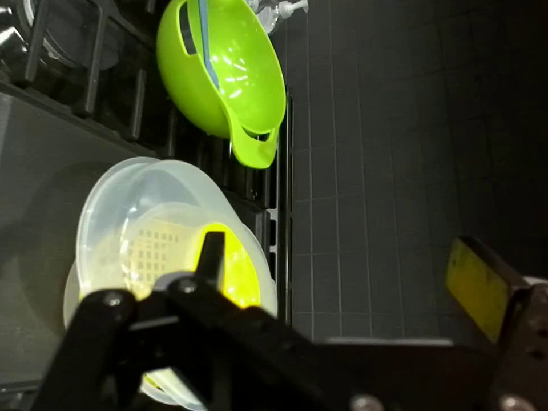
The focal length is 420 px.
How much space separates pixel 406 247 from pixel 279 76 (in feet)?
1.040

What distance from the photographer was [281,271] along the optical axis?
2.214 ft

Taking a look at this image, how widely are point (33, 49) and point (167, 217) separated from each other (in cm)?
18.7

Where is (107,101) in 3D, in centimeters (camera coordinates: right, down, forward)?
(-17.0, -10.6, 42.5)

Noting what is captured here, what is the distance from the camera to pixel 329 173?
734 millimetres

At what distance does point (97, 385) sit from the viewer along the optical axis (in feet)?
0.259

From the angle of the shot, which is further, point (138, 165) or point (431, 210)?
point (431, 210)

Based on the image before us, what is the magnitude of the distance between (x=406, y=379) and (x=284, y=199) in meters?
0.628

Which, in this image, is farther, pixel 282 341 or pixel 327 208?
pixel 327 208

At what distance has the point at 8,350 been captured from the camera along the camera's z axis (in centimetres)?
31.0

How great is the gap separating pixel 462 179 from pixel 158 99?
1.473 feet

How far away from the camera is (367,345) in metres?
0.098

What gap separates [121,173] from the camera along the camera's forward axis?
30.8 centimetres

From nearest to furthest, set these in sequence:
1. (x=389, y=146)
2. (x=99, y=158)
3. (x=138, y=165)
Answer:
(x=138, y=165) → (x=99, y=158) → (x=389, y=146)

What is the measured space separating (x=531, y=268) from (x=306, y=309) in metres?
0.326

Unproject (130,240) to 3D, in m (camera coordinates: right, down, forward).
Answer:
(-0.105, 0.025, 0.302)

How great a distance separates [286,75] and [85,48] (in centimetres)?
48.0

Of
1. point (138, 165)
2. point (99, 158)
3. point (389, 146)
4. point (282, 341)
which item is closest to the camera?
point (282, 341)

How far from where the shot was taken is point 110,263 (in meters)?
0.291

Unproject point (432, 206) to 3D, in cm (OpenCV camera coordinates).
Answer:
(24.1, 0.2, 64.1)

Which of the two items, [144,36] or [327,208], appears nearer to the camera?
[144,36]

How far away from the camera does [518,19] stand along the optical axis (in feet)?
2.173

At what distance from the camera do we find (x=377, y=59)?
75.2cm
